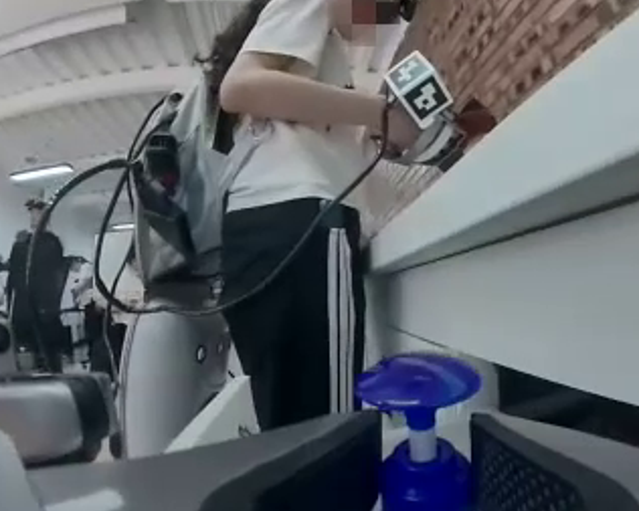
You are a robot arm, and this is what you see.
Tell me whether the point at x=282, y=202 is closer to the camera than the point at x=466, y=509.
nope
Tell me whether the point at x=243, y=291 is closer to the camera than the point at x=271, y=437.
nope
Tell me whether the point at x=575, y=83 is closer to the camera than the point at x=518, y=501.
nope
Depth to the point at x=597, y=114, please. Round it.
7 centimetres
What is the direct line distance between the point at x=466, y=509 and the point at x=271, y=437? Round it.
8 centimetres
